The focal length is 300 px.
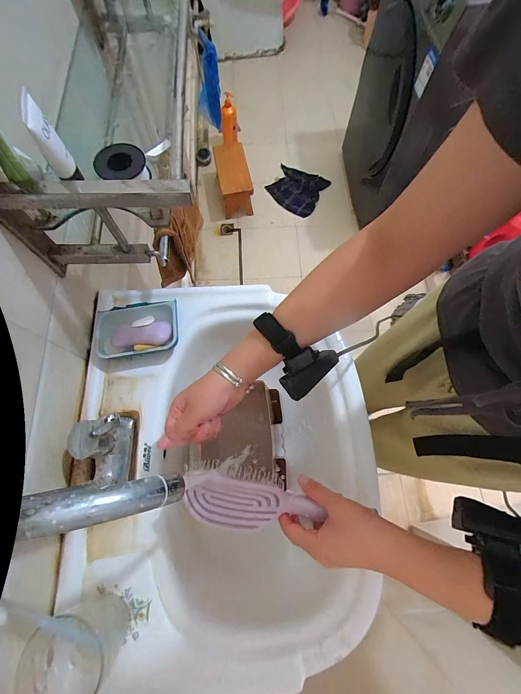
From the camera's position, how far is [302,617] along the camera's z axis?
0.400 metres

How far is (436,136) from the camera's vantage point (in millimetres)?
1328

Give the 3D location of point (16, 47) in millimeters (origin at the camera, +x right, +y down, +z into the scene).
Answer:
(-578, -711, 701)

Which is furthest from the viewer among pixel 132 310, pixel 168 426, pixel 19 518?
pixel 132 310

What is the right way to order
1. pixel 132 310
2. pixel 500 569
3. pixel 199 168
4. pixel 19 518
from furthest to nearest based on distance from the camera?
pixel 199 168, pixel 132 310, pixel 500 569, pixel 19 518

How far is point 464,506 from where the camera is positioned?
0.959 feet

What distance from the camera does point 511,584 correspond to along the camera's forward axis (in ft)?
0.765

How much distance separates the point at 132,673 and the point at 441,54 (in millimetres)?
1684

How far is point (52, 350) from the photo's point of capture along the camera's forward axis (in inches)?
16.78

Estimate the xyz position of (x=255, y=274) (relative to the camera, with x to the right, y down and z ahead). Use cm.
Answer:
(-2.7, -43.0, 175.0)

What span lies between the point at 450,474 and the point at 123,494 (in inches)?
22.78

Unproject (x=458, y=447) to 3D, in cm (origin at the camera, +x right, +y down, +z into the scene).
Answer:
(30.4, 15.4, 45.4)

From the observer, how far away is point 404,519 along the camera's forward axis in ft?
4.003

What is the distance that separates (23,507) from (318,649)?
422 mm

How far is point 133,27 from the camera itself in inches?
33.92

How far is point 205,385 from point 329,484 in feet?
0.937

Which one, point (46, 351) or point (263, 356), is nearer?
point (263, 356)

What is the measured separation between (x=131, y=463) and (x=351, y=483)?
0.340m

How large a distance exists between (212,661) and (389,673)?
466 mm

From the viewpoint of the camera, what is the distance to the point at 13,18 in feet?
2.057

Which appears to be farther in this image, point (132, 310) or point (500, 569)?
point (132, 310)

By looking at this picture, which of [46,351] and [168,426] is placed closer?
[168,426]

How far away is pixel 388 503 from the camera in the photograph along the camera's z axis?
1.274 meters
